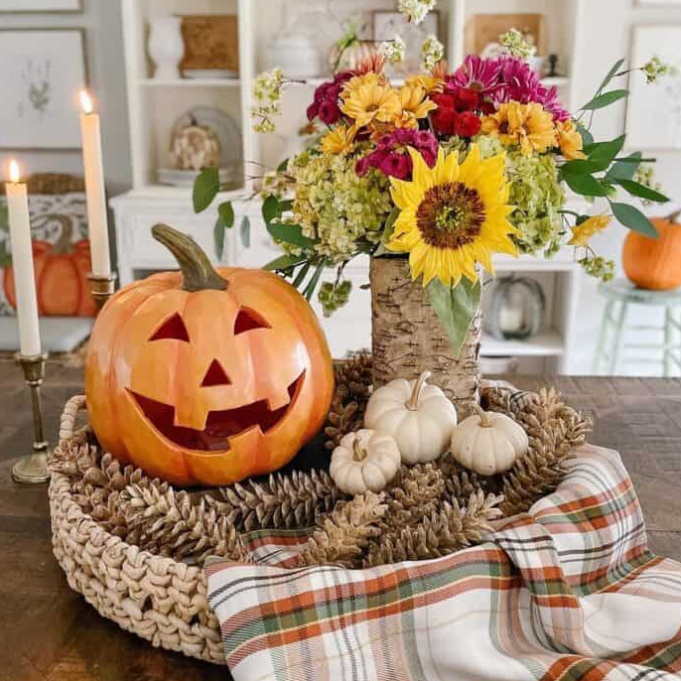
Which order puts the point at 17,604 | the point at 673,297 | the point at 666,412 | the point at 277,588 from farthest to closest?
the point at 673,297 → the point at 666,412 → the point at 17,604 → the point at 277,588

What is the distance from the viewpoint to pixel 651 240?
8.65 feet

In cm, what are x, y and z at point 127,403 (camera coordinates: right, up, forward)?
(-21, -6, 80)

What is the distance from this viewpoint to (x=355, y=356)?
3.44 ft

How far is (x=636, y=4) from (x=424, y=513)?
274cm

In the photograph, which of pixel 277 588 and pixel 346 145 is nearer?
pixel 277 588

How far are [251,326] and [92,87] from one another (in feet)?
8.71

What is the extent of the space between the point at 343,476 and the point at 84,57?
2.81 m

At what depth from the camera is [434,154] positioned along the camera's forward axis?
0.74 meters

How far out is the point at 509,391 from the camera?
962mm

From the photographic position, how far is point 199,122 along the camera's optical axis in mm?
3080

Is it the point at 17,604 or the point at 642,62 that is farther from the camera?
the point at 642,62

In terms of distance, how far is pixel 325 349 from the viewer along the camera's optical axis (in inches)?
34.7

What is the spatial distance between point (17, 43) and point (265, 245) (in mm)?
1302

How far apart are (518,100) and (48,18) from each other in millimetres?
2794

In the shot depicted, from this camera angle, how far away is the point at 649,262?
267 cm

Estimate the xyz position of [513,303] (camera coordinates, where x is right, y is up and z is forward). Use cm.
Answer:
(63, 14, 298)

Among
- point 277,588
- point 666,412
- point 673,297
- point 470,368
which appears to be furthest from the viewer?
point 673,297

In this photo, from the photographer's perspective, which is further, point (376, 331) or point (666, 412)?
point (666, 412)

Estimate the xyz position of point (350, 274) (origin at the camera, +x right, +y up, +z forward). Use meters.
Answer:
(0.04, 0.23, 2.79)

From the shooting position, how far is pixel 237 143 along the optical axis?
122 inches

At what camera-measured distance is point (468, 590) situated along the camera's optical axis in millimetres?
637

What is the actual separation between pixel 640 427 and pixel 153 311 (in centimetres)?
70
